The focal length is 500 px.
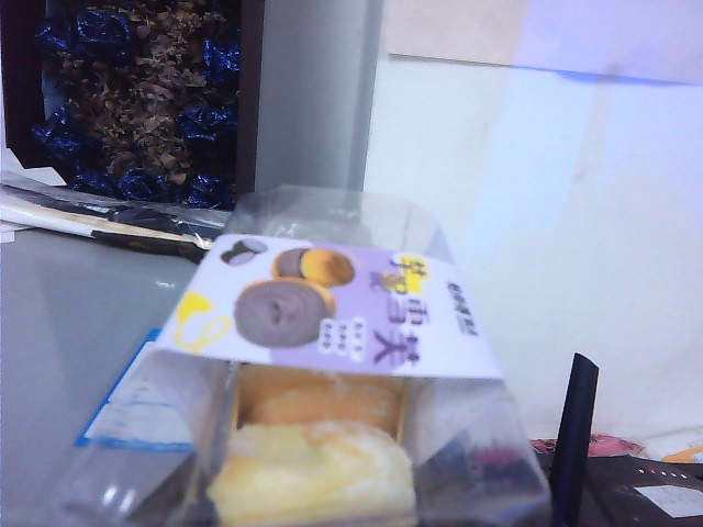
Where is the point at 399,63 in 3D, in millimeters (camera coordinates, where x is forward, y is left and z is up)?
(419, -35, 166)

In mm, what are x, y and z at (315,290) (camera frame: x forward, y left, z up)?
(101, 8, -6)

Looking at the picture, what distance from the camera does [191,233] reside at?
0.278 metres

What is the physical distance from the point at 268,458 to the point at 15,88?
0.509 metres

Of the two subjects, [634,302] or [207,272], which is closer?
[207,272]

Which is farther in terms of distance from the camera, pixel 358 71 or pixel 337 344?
pixel 358 71

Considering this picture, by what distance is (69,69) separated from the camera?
0.475m

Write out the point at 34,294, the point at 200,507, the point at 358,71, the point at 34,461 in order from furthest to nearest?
the point at 358,71
the point at 34,294
the point at 34,461
the point at 200,507

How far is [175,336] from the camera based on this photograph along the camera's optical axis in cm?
8.7

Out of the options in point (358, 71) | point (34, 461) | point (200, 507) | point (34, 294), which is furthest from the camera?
point (358, 71)

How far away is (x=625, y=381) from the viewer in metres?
0.574

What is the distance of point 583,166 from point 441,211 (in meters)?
0.138

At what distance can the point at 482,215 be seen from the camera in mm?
479

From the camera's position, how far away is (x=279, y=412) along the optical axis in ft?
0.294

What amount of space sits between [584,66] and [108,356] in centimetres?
42.9

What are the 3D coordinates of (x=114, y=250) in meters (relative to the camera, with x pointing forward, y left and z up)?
(0.266, 0.129, 0.006)

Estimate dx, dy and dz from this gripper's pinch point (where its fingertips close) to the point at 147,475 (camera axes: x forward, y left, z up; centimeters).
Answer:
(4.0, 4.8, -2.1)

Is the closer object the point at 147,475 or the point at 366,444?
the point at 366,444

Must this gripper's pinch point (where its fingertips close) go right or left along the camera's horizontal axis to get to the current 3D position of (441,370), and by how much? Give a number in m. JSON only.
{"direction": "right", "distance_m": 0.023}

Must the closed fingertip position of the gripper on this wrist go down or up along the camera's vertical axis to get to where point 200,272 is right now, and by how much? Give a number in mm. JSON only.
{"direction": "up", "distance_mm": 35}

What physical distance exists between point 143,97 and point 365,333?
18.83 inches

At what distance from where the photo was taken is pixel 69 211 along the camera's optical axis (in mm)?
287

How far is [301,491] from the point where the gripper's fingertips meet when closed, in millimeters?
15

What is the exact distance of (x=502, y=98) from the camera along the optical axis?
436 mm

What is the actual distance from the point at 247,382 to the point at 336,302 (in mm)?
23

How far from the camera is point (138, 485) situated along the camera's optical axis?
0.435 feet

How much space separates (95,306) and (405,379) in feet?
0.559
